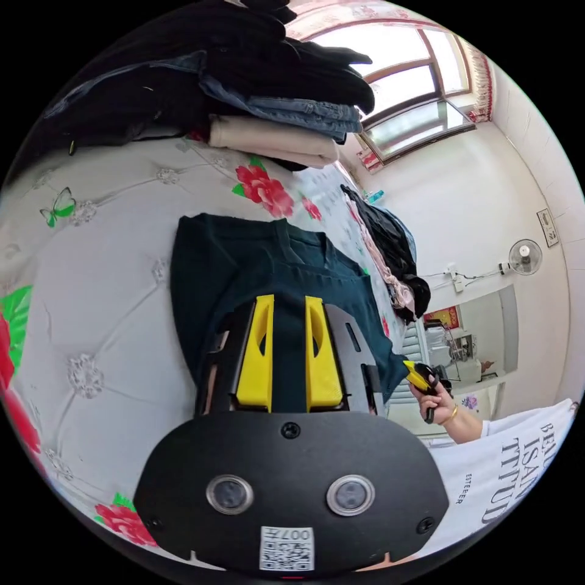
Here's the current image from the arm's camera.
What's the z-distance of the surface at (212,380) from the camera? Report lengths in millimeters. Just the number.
65
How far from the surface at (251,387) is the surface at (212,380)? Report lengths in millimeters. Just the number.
18
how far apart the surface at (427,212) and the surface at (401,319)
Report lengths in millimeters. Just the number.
1437
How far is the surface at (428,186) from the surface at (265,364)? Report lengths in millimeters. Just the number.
2262
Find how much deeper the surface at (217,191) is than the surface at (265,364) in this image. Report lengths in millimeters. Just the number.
115
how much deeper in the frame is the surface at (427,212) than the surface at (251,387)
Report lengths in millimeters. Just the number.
1307
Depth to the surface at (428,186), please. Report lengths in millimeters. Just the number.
1282
